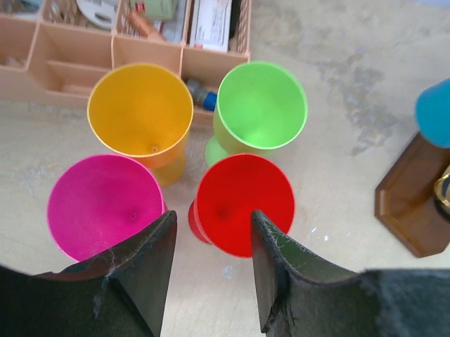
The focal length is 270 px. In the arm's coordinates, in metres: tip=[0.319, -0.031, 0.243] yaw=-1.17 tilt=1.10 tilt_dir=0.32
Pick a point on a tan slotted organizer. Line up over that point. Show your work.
Tan slotted organizer: pixel (55, 56)
Spot straight below the gripper: (203, 224)
Offset right in the picture ≈ -0.180 m
Offset up in the picture ≈ 0.211 m
Picture right, in the arm's axes = (cos(yaw), sin(yaw)) = (cos(-1.17), sin(-1.17)) = (0.390, -0.921)
Picture up, in the arm's axes = (-sin(yaw), cos(yaw)) = (0.921, 0.390)
Move = offset right × picture right + offset up × picture up = -0.180 × (0.390, -0.921) + 0.211 × (0.921, 0.390) = (0.124, 0.248) m
Goal = tip + move = (0.319, -0.031) + (0.124, 0.248) = (0.443, 0.217) m
Length of the move = √(0.124² + 0.248²) = 0.277 m
Lined up to begin with (within 0.02 m)? 0.277 ≥ 0.02, so no
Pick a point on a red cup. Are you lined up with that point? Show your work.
Red cup: pixel (244, 182)
Spot straight below the gripper: (203, 224)
Offset right in the picture ≈ 0.043 m
Offset up in the picture ≈ 0.045 m
Picture right, in the arm's axes = (cos(yaw), sin(yaw)) = (cos(-1.17), sin(-1.17)) = (0.390, -0.921)
Picture up, in the arm's axes = (-sin(yaw), cos(yaw)) = (0.921, 0.390)
Move = offset right × picture right + offset up × picture up = 0.043 × (0.390, -0.921) + 0.045 × (0.921, 0.390) = (0.058, -0.022) m
Goal = tip + move = (0.319, -0.031) + (0.058, -0.022) = (0.377, -0.053) m
Length of the move = √(0.058² + (-0.022)²) = 0.062 m
Lined up (within 0.02 m)? 0.062 ≥ 0.02, so no
